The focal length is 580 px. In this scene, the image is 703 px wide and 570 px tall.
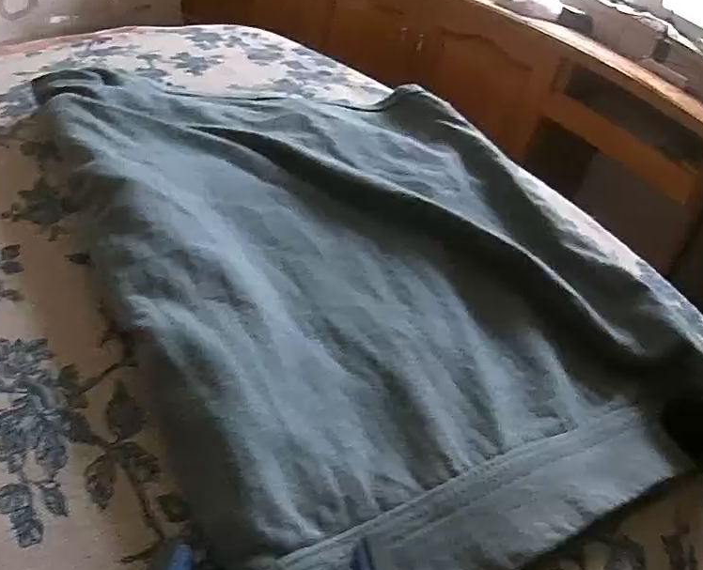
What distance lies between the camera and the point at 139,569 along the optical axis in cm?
11.1

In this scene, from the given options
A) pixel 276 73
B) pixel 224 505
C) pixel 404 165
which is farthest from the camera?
pixel 276 73

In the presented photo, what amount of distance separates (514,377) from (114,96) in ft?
0.727

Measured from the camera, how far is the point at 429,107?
340 mm

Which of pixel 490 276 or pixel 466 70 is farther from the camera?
pixel 466 70

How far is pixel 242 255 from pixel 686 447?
17.1cm

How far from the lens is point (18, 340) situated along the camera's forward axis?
0.508 ft

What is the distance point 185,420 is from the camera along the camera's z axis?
13.5cm

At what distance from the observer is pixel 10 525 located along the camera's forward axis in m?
0.110

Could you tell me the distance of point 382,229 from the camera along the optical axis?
9.01 inches

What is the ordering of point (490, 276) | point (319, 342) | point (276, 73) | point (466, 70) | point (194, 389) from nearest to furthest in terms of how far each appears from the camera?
1. point (194, 389)
2. point (319, 342)
3. point (490, 276)
4. point (276, 73)
5. point (466, 70)

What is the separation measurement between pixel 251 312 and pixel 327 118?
0.168m

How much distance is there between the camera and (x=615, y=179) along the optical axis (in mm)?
1455

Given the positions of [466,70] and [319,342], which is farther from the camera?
[466,70]

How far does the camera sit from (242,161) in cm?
24.3

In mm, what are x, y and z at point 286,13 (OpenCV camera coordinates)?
(-171, -856, 1674)

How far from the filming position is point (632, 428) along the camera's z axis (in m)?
0.180

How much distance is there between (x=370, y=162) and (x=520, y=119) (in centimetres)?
115.8

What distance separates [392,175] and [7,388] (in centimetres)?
18.5

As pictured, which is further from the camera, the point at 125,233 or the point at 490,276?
the point at 490,276

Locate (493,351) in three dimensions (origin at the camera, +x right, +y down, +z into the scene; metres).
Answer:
(0.047, 0.021, 0.190)

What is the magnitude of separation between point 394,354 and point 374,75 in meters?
1.506

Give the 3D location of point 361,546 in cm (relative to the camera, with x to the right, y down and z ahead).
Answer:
(0.3, 5.1, 10.6)
